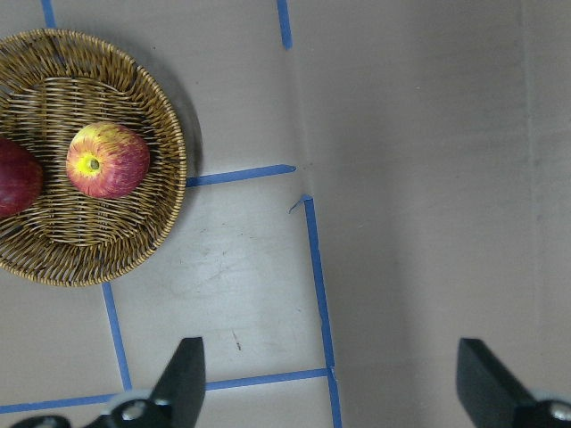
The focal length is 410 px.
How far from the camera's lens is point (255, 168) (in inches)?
17.13

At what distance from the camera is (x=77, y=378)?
46.9cm

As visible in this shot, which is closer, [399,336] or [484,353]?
[484,353]

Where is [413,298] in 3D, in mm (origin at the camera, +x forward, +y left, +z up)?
(452, -136, -93)

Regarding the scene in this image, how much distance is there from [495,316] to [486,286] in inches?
1.41

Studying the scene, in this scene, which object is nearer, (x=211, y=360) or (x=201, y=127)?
(x=201, y=127)

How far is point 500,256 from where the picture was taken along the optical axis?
0.445 metres

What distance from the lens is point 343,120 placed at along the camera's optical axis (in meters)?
0.428

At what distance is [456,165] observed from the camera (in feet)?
1.420

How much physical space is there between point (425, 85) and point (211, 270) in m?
0.298

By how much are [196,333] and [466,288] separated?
30.1 cm

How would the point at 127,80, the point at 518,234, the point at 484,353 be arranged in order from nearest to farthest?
the point at 484,353
the point at 127,80
the point at 518,234

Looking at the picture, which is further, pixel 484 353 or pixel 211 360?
pixel 211 360

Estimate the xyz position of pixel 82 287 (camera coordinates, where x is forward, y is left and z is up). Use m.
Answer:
(0.454, 0.228, -0.082)

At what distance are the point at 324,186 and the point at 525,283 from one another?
244 millimetres

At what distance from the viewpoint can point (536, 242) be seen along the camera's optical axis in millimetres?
444

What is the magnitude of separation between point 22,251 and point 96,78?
0.199 m

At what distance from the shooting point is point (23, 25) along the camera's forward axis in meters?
0.418

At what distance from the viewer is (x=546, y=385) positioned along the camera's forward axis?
0.465m

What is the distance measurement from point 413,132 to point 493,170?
9.5cm

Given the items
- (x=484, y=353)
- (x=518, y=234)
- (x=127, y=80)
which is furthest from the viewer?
(x=518, y=234)

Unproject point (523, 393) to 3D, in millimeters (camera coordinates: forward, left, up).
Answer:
(111, -63, -49)

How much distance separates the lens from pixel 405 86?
1.387 ft
